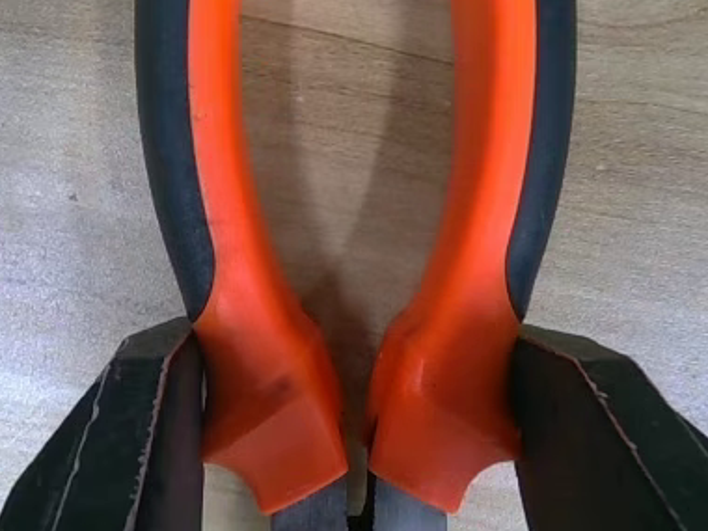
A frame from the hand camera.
Input: How far does the pliers at (479, 189) lie from the point of view of this shot in inches?
Output: 3
Input: Distance from the pliers at (479, 189) to point (155, 472) in inches?
Output: 2
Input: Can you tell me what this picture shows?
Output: A hand tool with curved orange and black handles lies on a pale wood-grain surface, with a dark gripper finger on each side of it.
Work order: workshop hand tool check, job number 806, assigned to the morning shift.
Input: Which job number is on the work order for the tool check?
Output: The job number is 806.
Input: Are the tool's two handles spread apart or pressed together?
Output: The handles are spread apart, with a gap between them.
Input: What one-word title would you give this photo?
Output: Pliers
